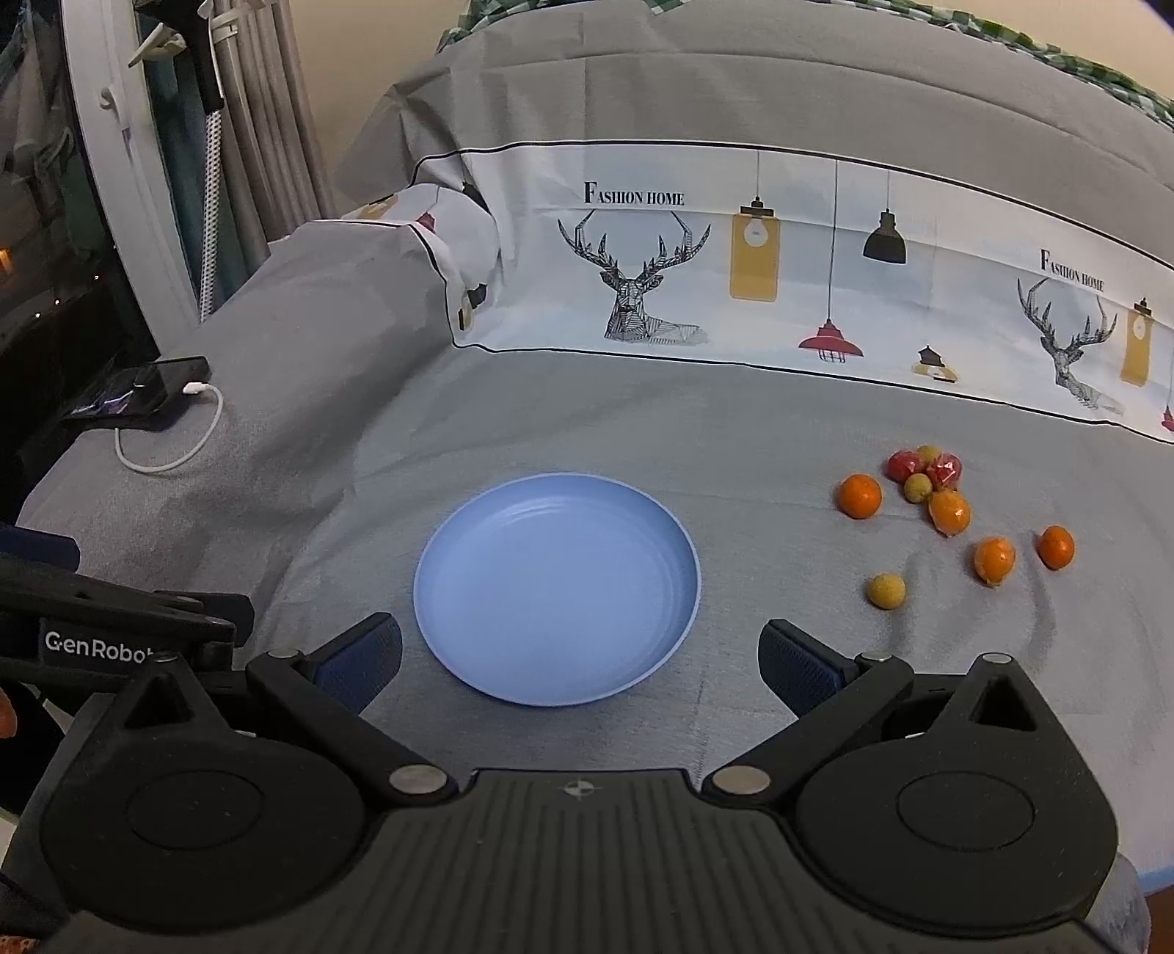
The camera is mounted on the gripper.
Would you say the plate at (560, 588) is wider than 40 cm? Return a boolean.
false
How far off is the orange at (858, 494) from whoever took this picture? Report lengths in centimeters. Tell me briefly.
Somewhere near 40.7 cm.
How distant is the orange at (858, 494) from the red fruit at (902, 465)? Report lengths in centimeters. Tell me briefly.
Straight line: 7.0 cm.
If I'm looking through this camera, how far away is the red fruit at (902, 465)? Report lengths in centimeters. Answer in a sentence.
It's 42.9 cm away.
